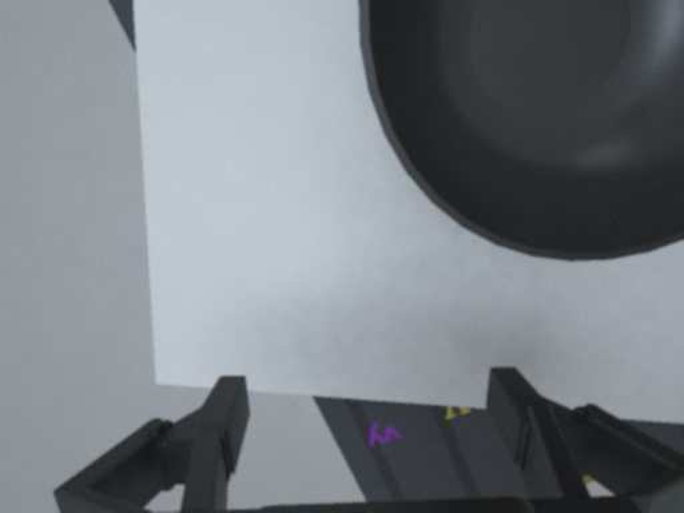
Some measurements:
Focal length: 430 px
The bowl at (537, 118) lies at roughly 18.0 cm from the camera.
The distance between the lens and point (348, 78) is 17.9 cm.
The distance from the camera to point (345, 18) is 17.1 cm.
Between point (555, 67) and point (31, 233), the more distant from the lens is point (31, 233).
